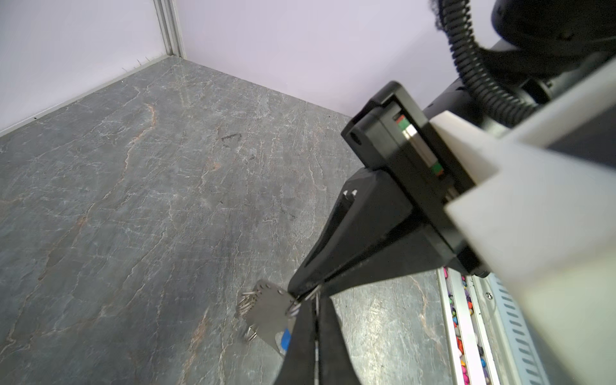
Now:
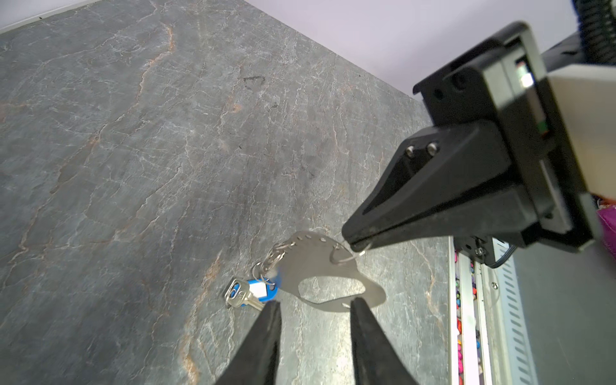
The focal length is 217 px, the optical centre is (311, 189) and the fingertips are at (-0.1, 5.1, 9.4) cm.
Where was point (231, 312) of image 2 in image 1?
[221, 372]
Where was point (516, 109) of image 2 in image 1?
[403, 158]
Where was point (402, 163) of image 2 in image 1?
[343, 207]
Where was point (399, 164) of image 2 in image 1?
[340, 208]
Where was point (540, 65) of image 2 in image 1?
[420, 114]
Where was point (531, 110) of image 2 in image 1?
[420, 156]
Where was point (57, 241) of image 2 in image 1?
[43, 328]
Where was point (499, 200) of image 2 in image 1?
[411, 242]
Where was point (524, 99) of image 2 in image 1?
[410, 148]
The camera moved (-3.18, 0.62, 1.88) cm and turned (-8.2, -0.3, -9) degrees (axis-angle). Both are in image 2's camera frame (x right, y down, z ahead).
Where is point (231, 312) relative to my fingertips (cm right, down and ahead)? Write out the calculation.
In image 1: (221, 372)
Lens distortion: small
With the camera's turn undone = (221, 372) rotated by (8.2, 0.3, 9) degrees = (208, 310)
Shift in x = 208 - 231 = -23 px
Pixels from centre = 208 - 311 = -103 px
Depth = (focal length * move right - pixels from centre * move ahead) / shift = (217 * (-3.18) - (-103) * 1.88) / (-23) = (-690.06 - (-193.64)) / (-23) = -496.42 / (-23) = 21.6 cm
Right of the camera ~ -8.0 cm
Down from the camera ~ 11.5 cm
From the fingertips = (right, down, depth) - fingertips = (-8.0, 11.5, 21.6) - (-0.1, 5.1, 9.4) = (-7.9, 6.4, 12.2) cm
Between the fingers? no
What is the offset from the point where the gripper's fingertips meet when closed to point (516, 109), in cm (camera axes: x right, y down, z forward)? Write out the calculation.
In image 1: (403, 158)
Lens distortion: small
With the camera's turn undone = (403, 158) rotated by (8.2, 0.3, 9) degrees = (413, 141)
Shift in x = 413 - 516 = -103 px
Pixels from centre = 413 - 311 = 102 px
Depth = (focal length * move right - pixels from centre * move ahead) / shift = (217 * (-3.18) - 102 * 1.88) / (-103) = (-690.06 - 191.76) / (-103) = -881.82 / (-103) = 8.6 cm
Right of the camera ~ 8.1 cm
Down from the camera ~ -3.0 cm
From the fingertips = (right, down, depth) - fingertips = (8.1, -3.0, 8.6) - (-0.1, 5.1, 9.4) = (8.2, -8.1, -0.8) cm
Between the fingers? no
